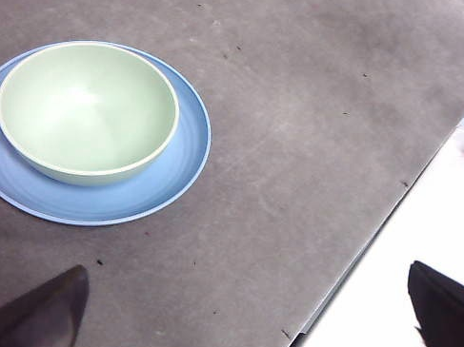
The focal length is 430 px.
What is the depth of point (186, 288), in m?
0.348
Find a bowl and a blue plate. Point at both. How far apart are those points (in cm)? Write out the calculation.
Bowl: at (89, 111), depth ≈ 41.0 cm
Blue plate: at (53, 200), depth ≈ 35.3 cm
Gap across the image ≈ 8.0 cm
Depth gap = 41.0 − 35.3 = 5.7 cm
Distance = √(gap across the image² + depth gap²) = √(8.0² + 5.7²) = 9.8 cm
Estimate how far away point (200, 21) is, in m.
0.523
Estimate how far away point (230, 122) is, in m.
0.451
